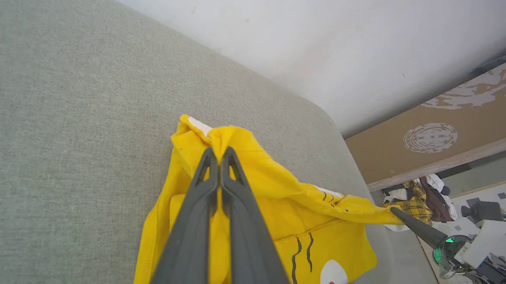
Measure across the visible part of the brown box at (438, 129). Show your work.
Real span ≈ 25.5 cm
Edges: (425, 102), (456, 165)
Span in pixels = sqrt((456 - 425)^2 + (165 - 102)^2) = 70 px
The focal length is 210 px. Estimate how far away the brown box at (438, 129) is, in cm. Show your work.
Depth = focal length * real span / span in pixels = 210 * 25.5 / 70 = 76.5 cm
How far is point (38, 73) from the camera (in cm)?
18.8
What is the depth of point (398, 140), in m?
0.865
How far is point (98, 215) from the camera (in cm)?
16.2
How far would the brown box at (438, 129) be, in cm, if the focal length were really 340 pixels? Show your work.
Depth = focal length * real span / span in pixels = 340 * 25.5 / 70 = 123.9 cm
